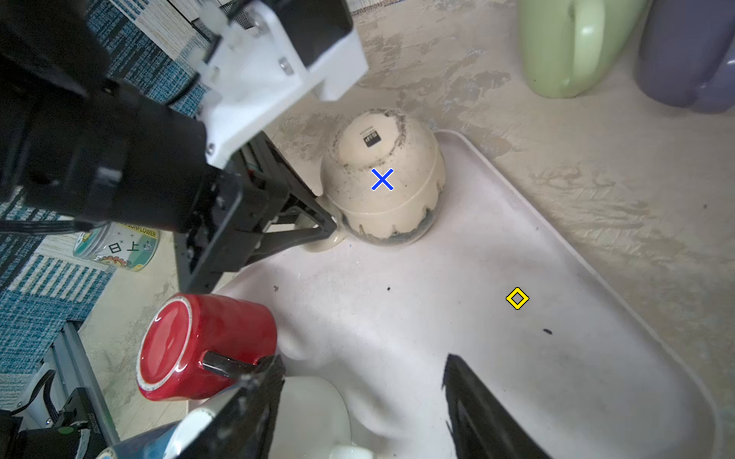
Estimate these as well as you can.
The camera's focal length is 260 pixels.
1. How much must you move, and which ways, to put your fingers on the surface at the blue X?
right 1.5 cm, up 3.6 cm, forward 10.5 cm
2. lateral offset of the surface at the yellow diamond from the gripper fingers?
right 11.3 cm
